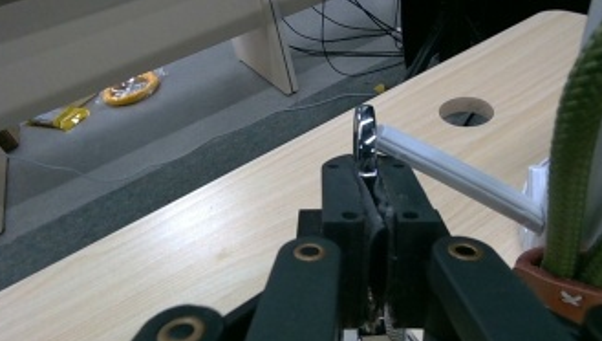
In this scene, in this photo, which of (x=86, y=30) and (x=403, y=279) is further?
(x=86, y=30)

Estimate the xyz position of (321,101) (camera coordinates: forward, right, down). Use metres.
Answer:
(1.661, 0.088, -0.288)

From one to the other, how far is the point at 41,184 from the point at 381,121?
5.371 ft

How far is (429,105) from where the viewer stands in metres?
0.381

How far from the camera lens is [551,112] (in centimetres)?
33.7

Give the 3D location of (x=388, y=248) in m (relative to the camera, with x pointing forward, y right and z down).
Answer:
(0.081, 0.018, 0.016)

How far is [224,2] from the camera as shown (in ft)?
4.636

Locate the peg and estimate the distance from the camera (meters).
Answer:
[456, 176], 0.084 meters

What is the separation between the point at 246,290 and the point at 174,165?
1.325 metres

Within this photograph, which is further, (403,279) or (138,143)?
(138,143)

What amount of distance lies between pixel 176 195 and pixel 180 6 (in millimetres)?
637

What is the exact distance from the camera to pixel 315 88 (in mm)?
1744

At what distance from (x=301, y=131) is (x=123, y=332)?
1.297 meters

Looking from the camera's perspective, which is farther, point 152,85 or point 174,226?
point 152,85

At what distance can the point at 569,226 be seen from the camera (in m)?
0.078

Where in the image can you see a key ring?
(365, 136)

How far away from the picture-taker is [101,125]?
186.6 centimetres

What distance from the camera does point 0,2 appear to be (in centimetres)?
113.0

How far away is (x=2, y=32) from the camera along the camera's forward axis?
1167 mm
